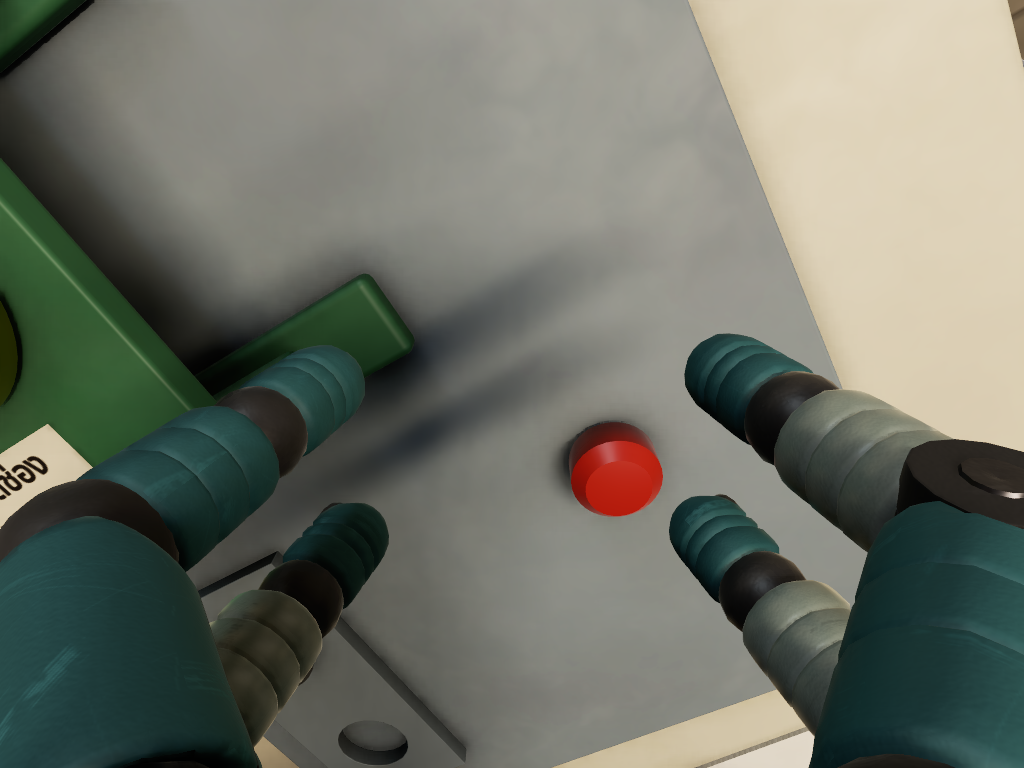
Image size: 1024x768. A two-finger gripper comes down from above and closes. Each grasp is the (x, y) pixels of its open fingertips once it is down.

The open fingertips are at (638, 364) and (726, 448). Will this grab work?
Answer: No

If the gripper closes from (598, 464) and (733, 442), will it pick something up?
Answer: No

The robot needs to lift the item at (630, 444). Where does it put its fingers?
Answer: [[547, 472], [678, 444]]

